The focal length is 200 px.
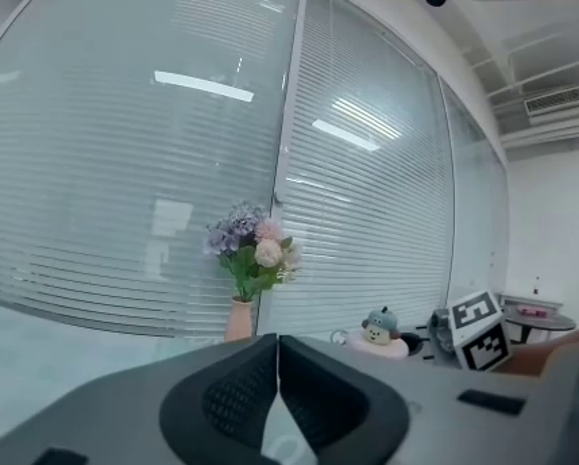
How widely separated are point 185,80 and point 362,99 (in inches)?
25.08

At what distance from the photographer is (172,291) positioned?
0.43m

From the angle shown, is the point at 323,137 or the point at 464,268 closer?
the point at 323,137

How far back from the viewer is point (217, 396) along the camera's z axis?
0.173 ft

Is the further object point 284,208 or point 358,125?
point 358,125

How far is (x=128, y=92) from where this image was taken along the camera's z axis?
0.37 m

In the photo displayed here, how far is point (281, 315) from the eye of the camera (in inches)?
21.58

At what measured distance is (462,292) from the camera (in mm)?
1124

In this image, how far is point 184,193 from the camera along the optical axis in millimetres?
445

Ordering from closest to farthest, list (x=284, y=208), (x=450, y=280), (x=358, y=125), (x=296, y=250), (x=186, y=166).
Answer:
1. (x=296, y=250)
2. (x=186, y=166)
3. (x=284, y=208)
4. (x=358, y=125)
5. (x=450, y=280)

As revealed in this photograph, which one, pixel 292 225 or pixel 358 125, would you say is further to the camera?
pixel 358 125

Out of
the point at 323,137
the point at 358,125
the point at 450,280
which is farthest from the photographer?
the point at 450,280

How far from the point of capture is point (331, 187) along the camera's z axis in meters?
0.62

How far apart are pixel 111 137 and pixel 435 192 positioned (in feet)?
4.29

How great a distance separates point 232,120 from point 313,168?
26.7cm

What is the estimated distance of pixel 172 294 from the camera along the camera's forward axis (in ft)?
1.41

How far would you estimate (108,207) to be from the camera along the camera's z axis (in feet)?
1.19

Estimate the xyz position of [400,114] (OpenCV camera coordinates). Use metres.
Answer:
(0.519, -0.548, 0.815)

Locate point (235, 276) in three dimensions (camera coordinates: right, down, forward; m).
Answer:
(-0.101, 0.083, 0.369)

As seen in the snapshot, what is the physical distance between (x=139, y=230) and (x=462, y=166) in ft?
5.72

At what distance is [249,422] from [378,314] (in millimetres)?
171

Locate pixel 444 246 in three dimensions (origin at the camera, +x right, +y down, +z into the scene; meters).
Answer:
(0.857, 0.075, 0.980)

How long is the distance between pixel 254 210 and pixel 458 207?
1.31 meters
